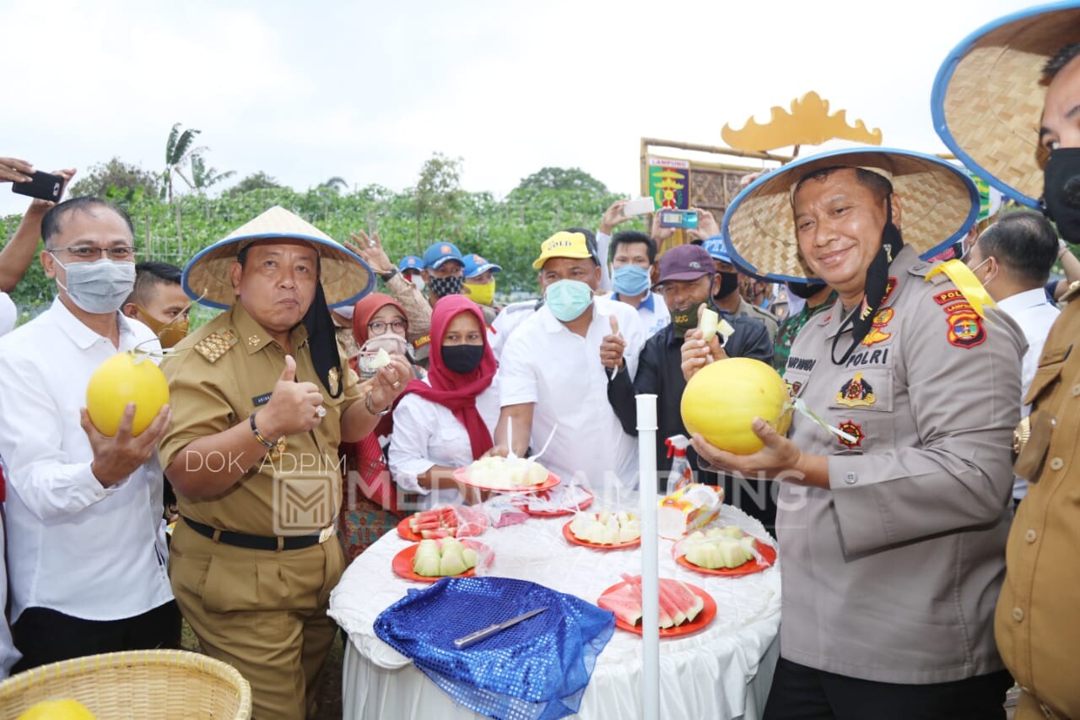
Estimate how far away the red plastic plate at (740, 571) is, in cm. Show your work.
Edge pixels: (676, 563), (775, 548)
Actual size ≈ 38.7 cm
Size in the image = √((775 - 676)² + (563 - 548)²) = 100 px
Focal length ≈ 640 px
Depth = focal length · actual size / size in the image = 640 · 38.7 / 100 = 247.7 cm
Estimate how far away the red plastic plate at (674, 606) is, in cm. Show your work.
Edge pixels: (597, 599), (716, 614)
Actual size ≈ 38.2 cm
Size in the image = √((716 - 597)² + (614 - 599)²) = 120 px
Depth = focal length · actual size / size in the image = 640 · 38.2 / 120 = 203.7 cm
